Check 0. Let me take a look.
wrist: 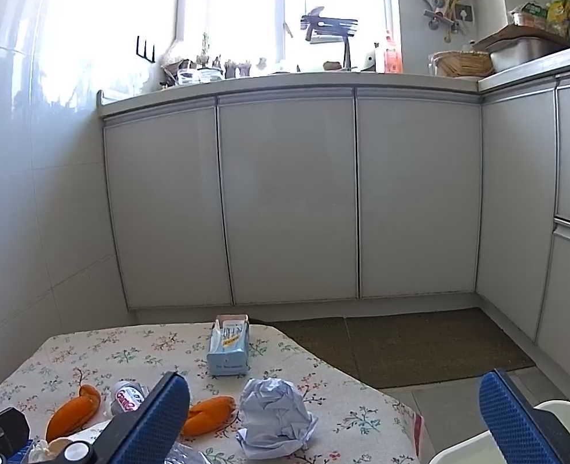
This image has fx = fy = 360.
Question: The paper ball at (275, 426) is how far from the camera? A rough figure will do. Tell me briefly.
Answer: Approximately 28 cm.

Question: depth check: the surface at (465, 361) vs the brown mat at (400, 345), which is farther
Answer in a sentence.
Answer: The brown mat at (400, 345) is the more distant one.

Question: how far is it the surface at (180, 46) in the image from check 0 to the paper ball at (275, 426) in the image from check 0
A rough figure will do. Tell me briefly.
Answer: Straight line: 175 cm.

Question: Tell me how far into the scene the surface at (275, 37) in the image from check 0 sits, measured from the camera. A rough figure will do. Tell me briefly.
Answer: Roughly 156 cm from the viewpoint.

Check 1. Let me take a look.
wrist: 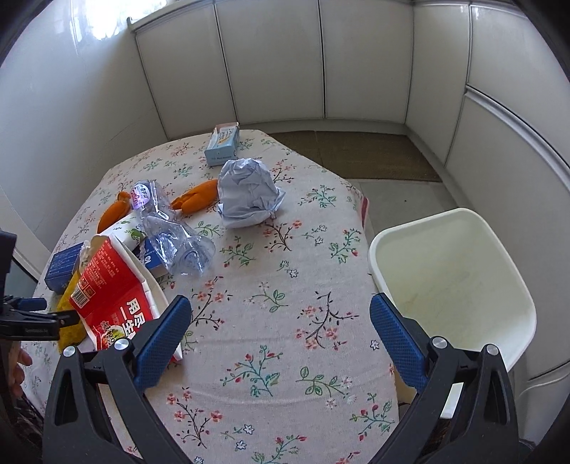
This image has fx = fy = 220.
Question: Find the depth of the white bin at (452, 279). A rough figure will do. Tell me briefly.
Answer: Approximately 30 cm.

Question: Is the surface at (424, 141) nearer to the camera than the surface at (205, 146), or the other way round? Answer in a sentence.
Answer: The surface at (205, 146) is nearer the lens.

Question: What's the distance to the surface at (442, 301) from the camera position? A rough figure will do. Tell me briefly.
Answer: 33 cm or so.

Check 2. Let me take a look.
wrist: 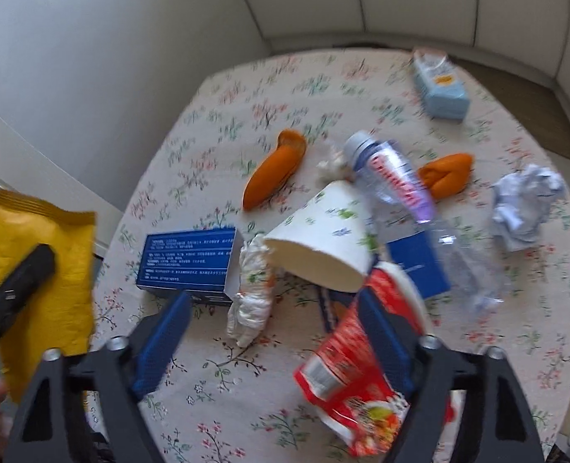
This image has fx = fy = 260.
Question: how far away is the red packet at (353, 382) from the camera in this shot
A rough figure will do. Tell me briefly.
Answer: Approximately 13 cm.

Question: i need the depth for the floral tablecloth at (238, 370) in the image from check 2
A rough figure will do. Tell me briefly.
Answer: 21 cm from the camera.

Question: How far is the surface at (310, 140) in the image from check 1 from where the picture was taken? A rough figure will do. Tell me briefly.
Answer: 90 cm from the camera.

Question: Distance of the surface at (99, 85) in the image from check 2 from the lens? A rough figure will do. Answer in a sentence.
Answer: It's roughly 33 cm from the lens.

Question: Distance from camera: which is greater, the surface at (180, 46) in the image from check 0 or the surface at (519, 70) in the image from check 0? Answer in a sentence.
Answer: The more distant is the surface at (180, 46) in the image from check 0.

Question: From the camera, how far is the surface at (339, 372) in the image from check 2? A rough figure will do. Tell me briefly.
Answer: Close to 13 cm.

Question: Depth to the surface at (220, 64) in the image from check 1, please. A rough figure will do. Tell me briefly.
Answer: Close to 68 cm.

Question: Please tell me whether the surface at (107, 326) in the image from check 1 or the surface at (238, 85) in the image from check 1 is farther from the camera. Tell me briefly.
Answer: Probably the surface at (238, 85) in the image from check 1.

